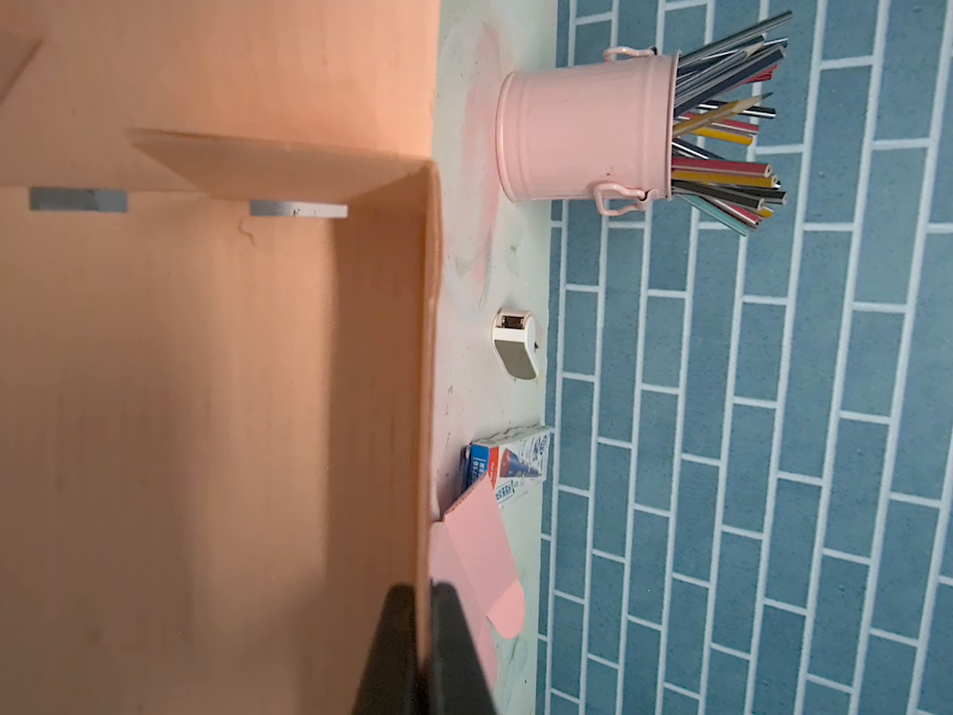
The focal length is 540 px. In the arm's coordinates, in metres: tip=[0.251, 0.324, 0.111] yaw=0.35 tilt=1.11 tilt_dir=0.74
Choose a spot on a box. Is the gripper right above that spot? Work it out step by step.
Box: at (32, 458)
Where the gripper would land: (191, 533)
Error right in the image ≈ -0.015 m
Error up in the image ≈ 0.016 m
Image right, in the arm's axes = (cos(yaw), sin(yaw)) = (cos(0.35), sin(0.35)) = (0.939, 0.343)
Image up, in the arm's axes = (-sin(yaw), cos(yaw)) = (-0.343, 0.939)
Move = error right · image right + error up · image up = -0.015 · (0.939, 0.343) + 0.016 · (-0.343, 0.939) = (-0.020, 0.010) m
New position = tip + move = (0.251, 0.324) + (-0.020, 0.010) = (0.231, 0.334) m
Distance to move = √((-0.020)² + 0.010²) = 0.022 m
Lined up (within 0.02 m)? 0.022 ≥ 0.02, so no
